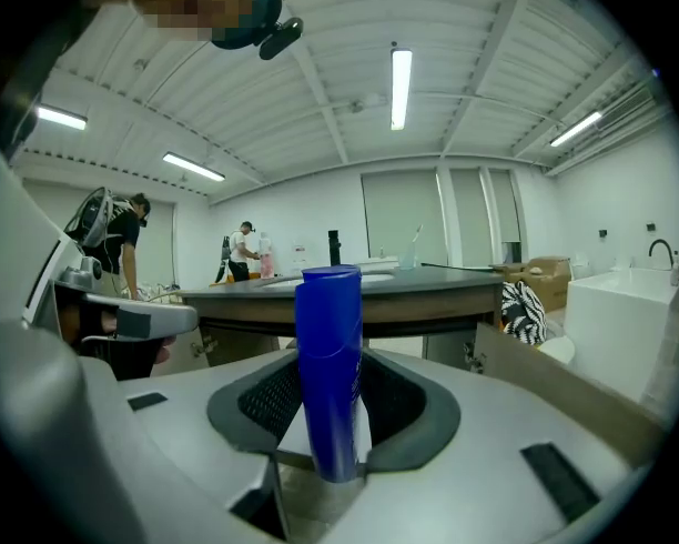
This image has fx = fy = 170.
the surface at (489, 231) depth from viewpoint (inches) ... 101.9
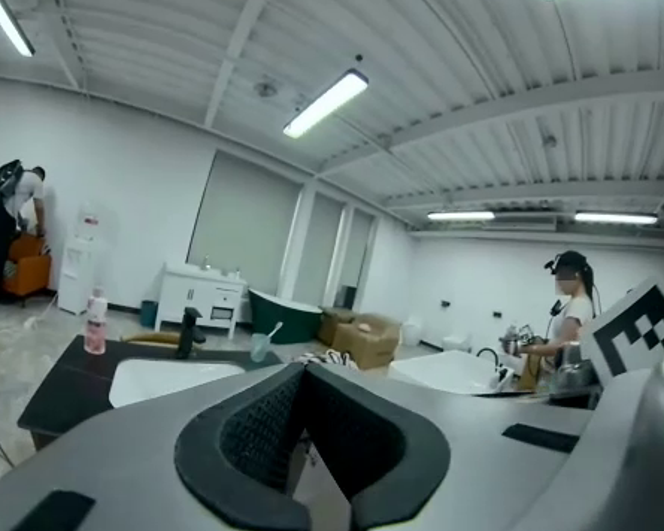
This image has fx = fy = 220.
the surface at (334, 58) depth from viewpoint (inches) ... 57.5
